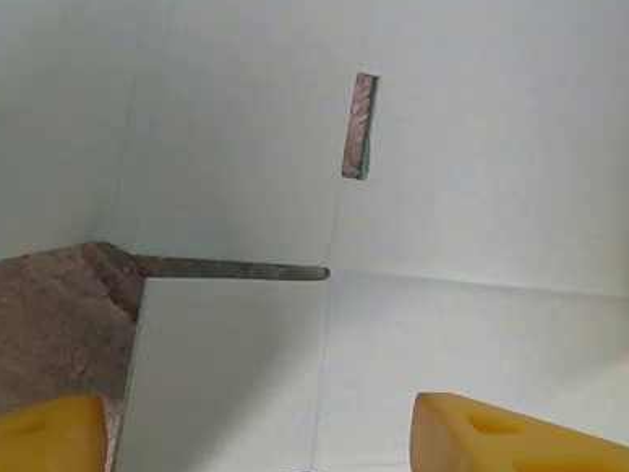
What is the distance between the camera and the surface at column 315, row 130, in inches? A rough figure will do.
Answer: From the lens, the surface at column 315, row 130 is about 5 in away.
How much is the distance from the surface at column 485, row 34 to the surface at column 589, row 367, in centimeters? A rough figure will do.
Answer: The Euclidean distance from the surface at column 485, row 34 to the surface at column 589, row 367 measures 8 cm.
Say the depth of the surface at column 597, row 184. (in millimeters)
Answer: The surface at column 597, row 184 is at a depth of 156 mm.
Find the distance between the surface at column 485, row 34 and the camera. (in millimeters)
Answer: Measured from the camera, the surface at column 485, row 34 is 135 mm away.
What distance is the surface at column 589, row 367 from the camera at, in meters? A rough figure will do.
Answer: The camera sees the surface at column 589, row 367 at a depth of 0.16 m.
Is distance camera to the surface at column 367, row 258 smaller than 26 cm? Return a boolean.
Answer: True
